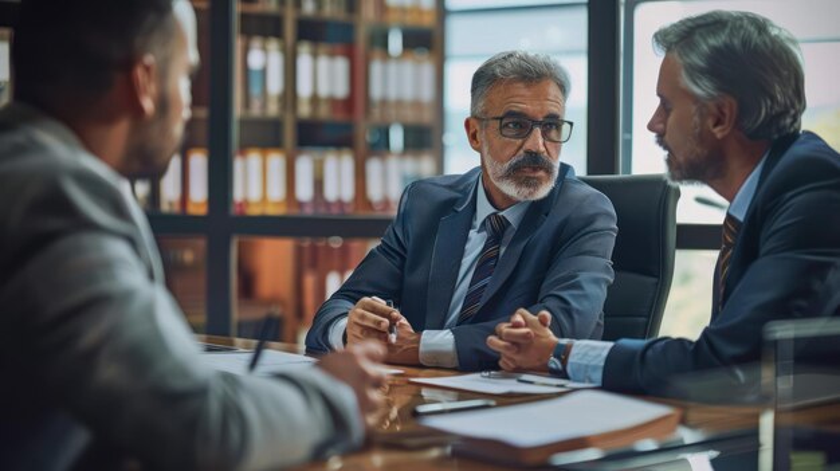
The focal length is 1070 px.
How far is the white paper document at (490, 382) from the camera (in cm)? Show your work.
Endpoints: (420, 384), (589, 384)
Real span ≈ 30.5 cm
Span in the image = 589 − 420 = 169 px
Depth = focal length × real span / span in the image = 1070 × 30.5 / 169 = 193.1 cm
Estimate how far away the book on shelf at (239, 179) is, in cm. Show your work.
Endpoints: (238, 151), (239, 213)
Real span ≈ 30.4 cm
Span in the image = √((239 − 238)² + (213 − 151)²) = 62 px
Depth = focal length × real span / span in the image = 1070 × 30.4 / 62 = 524.6 cm
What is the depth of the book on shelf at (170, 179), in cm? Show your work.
Endpoints: (175, 154), (175, 212)
Real span ≈ 28.5 cm
Span in the image = 212 − 154 = 58 px
Depth = focal length × real span / span in the image = 1070 × 28.5 / 58 = 525.8 cm
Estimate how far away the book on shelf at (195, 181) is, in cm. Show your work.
Endpoints: (197, 148), (196, 214)
Real span ≈ 32.6 cm
Span in the image = √((197 − 196)² + (214 − 148)²) = 66 px
Depth = focal length × real span / span in the image = 1070 × 32.6 / 66 = 528.5 cm
